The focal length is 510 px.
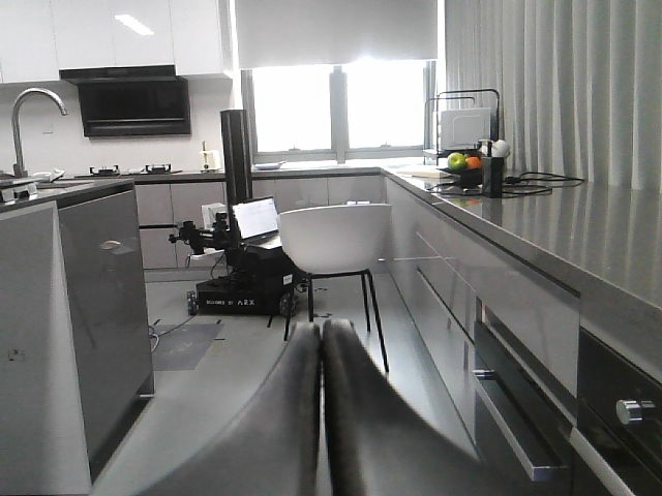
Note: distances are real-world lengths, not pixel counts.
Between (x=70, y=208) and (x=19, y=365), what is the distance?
486mm

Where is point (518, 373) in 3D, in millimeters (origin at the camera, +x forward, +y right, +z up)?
(1168, 452, -340)

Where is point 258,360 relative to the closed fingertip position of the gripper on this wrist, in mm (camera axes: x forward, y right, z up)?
(2387, -301, -637)

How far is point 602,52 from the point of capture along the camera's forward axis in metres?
1.735

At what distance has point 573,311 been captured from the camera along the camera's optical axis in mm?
855

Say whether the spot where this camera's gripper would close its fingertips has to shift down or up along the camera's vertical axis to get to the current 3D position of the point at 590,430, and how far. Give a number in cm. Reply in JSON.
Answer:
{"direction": "down", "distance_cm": 28.7}

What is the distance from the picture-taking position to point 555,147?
214.2cm

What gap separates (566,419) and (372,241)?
151.4 centimetres

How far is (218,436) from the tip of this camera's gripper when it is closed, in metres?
0.050

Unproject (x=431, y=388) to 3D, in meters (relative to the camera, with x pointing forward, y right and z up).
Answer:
(2.151, 0.471, -0.688)

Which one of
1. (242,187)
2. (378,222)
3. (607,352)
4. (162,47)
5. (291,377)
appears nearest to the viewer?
(291,377)

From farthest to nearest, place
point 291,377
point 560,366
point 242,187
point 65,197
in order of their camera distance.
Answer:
point 242,187, point 65,197, point 560,366, point 291,377

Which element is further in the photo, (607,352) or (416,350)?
(416,350)

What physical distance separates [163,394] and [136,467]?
1.707 feet

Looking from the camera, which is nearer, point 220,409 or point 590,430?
point 590,430

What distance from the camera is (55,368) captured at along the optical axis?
5.013 ft

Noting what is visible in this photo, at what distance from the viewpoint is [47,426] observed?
1.558 meters

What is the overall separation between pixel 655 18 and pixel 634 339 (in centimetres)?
122.1

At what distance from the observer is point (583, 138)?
1972mm

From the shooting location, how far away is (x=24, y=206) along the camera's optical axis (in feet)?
4.415

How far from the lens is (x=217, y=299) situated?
10.550ft

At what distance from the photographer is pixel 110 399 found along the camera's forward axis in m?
1.777

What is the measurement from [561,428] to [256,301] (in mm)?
2371

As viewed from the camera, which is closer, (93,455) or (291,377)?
(291,377)

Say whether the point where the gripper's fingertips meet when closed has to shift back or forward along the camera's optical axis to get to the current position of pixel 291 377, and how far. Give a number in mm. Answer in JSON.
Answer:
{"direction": "back", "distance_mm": 32}

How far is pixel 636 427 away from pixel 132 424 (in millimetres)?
1775

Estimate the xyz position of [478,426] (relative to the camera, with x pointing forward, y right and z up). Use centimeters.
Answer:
(155.4, 47.9, -61.1)
